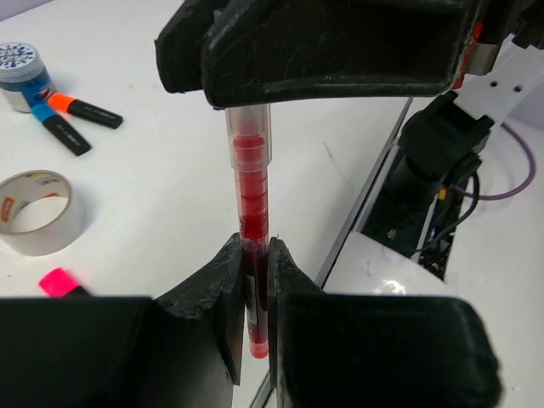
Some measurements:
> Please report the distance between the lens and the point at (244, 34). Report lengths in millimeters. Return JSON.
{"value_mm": 69}
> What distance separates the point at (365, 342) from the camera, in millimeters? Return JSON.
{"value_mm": 32}
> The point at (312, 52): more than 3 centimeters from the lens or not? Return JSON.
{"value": true}
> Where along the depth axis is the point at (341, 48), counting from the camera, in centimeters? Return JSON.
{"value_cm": 8.3}
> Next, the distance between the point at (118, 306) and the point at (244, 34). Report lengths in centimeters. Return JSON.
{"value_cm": 5.8}
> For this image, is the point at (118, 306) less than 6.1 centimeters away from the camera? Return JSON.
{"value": true}
